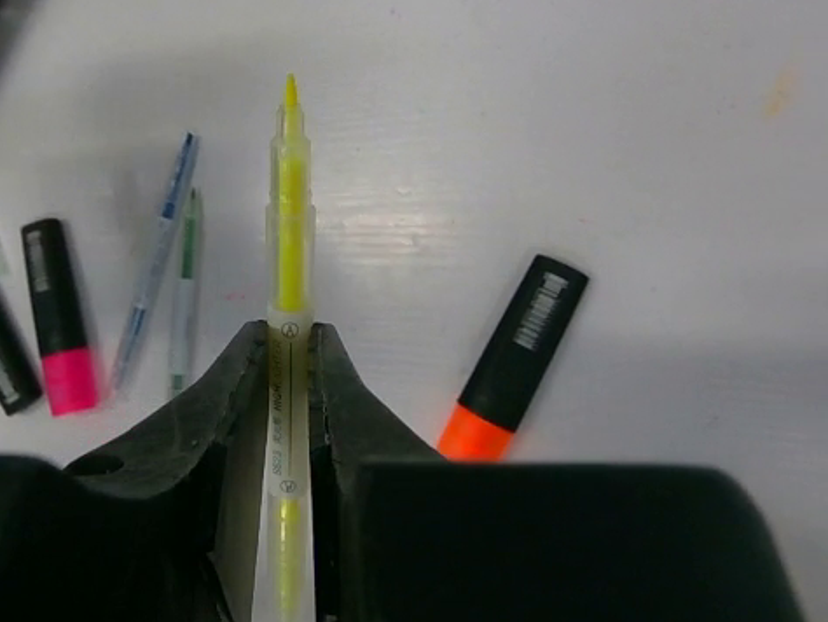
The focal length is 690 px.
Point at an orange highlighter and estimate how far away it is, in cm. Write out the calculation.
Position in the image: (496, 397)
Edges: (484, 350), (541, 378)
Size in the image = √((541 − 484)² + (378 − 350)²) = 64 px
Actual size ≈ 2.5 cm
Distance = focal length × actual size ÷ size in the image = 690 × 2.5 ÷ 64 = 27.0 cm
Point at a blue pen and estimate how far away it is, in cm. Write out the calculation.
Position in the image: (151, 276)
Edges: (115, 390), (195, 136)
Size in the image = √((195 − 115)² + (390 − 136)²) = 266 px
Actual size ≈ 13.9 cm
Distance = focal length × actual size ÷ size in the image = 690 × 13.9 ÷ 266 = 36.1 cm
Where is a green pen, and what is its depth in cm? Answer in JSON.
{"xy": [182, 345], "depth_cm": 34.9}
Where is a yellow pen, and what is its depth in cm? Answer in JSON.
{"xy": [290, 214], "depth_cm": 13.8}
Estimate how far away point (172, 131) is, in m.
0.35
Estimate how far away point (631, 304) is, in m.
0.28
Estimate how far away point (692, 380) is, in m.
0.28
